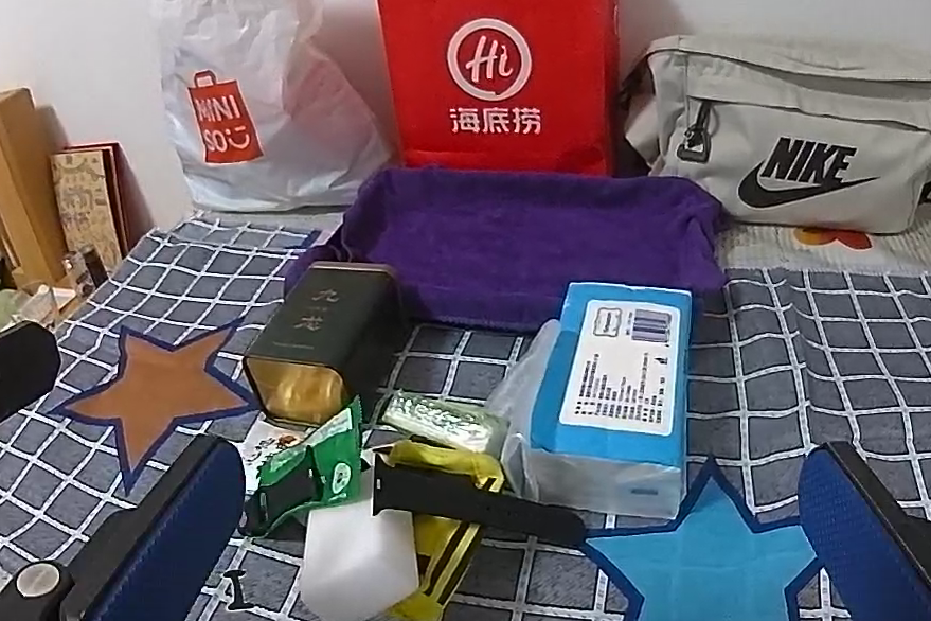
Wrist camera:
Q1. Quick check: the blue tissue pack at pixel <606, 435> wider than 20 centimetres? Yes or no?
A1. no

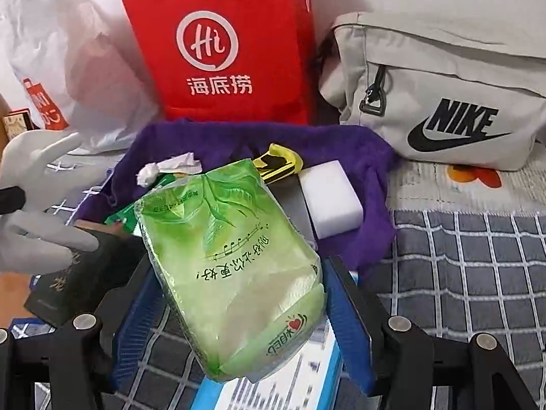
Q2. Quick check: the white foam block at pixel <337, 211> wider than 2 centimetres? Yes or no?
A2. yes

